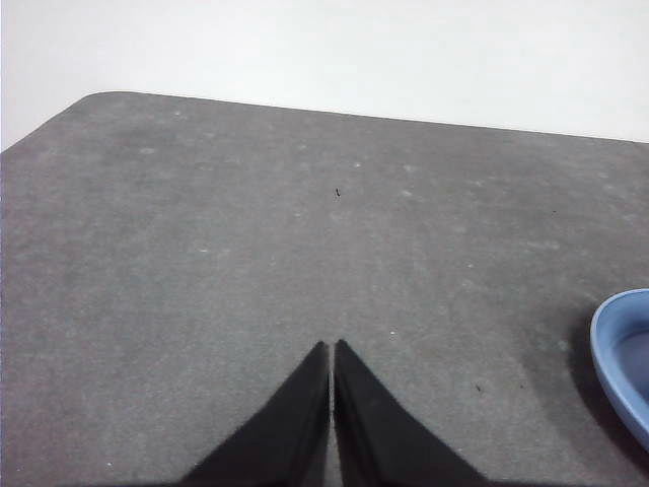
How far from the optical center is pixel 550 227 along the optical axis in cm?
46.5

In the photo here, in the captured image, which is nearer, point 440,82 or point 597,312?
point 597,312

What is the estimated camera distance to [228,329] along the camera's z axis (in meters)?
0.29

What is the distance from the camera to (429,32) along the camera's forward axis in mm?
654

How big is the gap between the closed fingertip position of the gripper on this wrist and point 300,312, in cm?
19.4

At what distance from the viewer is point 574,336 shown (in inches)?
12.88

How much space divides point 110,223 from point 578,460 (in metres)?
0.37

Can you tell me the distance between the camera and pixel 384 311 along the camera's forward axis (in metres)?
0.33

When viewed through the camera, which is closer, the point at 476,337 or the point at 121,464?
the point at 121,464

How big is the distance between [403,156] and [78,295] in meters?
0.41

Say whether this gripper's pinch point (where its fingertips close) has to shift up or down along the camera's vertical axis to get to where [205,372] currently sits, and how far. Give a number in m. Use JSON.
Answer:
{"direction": "down", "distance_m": 0.044}

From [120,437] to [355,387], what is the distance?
0.591ft

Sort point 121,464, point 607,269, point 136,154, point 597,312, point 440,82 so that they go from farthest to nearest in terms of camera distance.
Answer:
point 440,82 > point 136,154 > point 607,269 > point 597,312 > point 121,464

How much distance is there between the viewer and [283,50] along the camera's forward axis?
659 mm

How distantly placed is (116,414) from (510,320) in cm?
26.0

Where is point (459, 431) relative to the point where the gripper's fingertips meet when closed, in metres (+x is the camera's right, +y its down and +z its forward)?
(0.068, 0.071, 0.126)

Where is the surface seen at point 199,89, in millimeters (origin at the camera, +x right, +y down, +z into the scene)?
(-196, -228, 683)

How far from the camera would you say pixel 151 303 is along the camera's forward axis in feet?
1.00

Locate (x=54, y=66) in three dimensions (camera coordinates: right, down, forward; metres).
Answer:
(-0.394, -0.252, 0.656)

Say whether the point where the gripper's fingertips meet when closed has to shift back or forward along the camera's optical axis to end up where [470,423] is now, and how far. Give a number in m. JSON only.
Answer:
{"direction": "forward", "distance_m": 0.131}

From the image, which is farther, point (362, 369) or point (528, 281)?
point (528, 281)

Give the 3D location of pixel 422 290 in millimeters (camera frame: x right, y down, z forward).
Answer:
(69, 36, 352)

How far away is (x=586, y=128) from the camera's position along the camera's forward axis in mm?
744

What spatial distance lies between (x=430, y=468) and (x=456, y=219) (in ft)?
1.34

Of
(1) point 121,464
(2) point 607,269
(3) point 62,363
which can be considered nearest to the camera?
(1) point 121,464

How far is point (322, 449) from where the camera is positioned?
109 mm

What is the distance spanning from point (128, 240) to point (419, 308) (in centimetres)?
23.1
